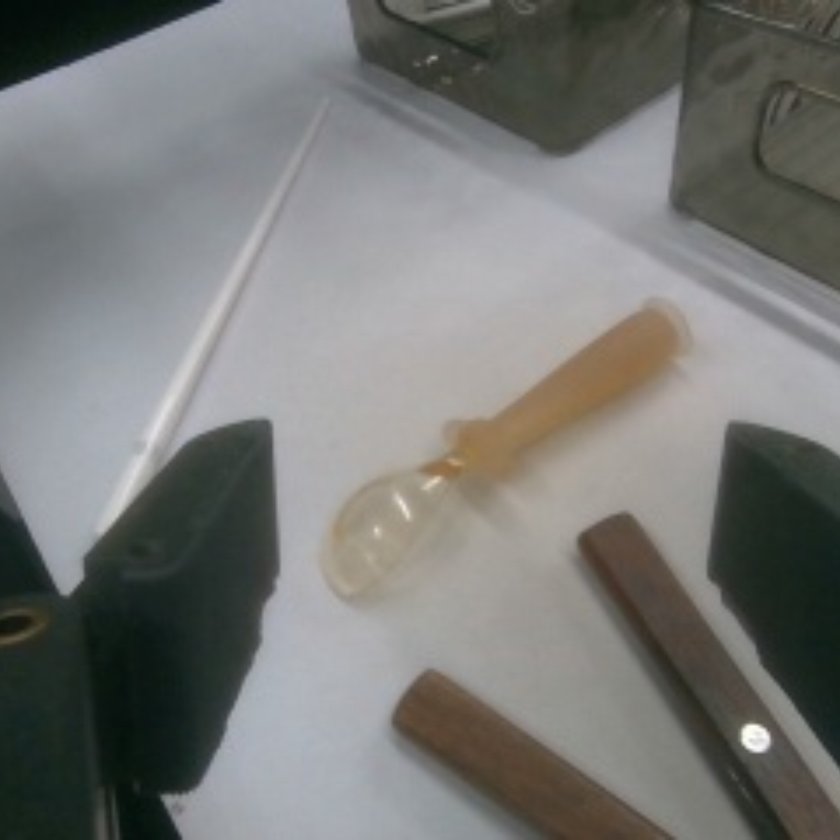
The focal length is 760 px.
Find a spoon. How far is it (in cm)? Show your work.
Location: (393, 509)
Opposite edges: (323, 570), (675, 304)
Size in pixels = √((675 - 323)² + (570 - 304)²) = 441 px
Real size ≈ 13.1 cm
Distance = focal length × real size / size in pixels = 760 × 13.1 / 441 = 22.6 cm
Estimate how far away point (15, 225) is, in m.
0.335
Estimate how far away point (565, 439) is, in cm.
22.6
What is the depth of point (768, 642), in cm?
8.9
